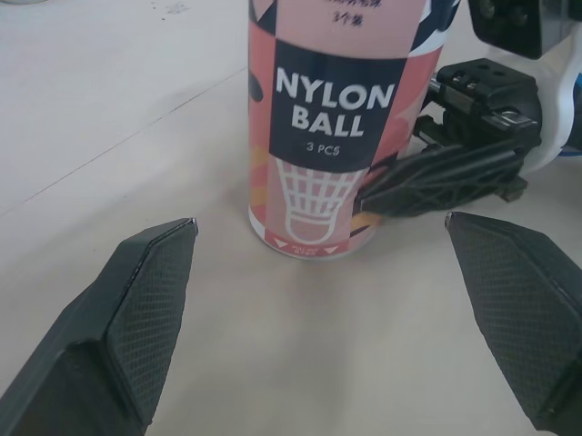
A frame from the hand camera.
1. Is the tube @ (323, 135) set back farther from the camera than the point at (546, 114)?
nope
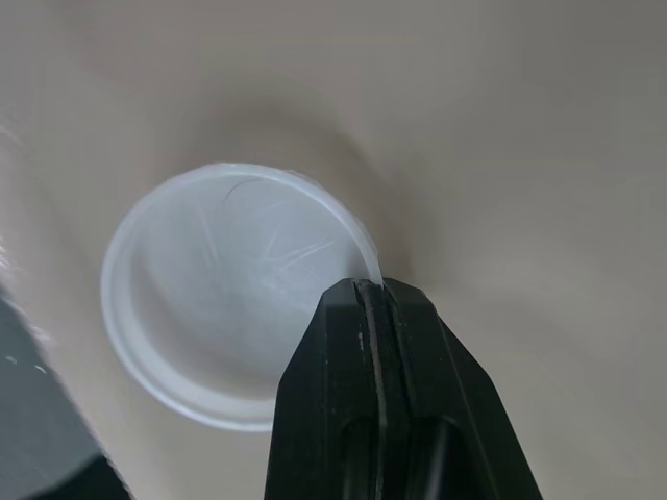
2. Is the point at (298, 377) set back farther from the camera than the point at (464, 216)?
nope
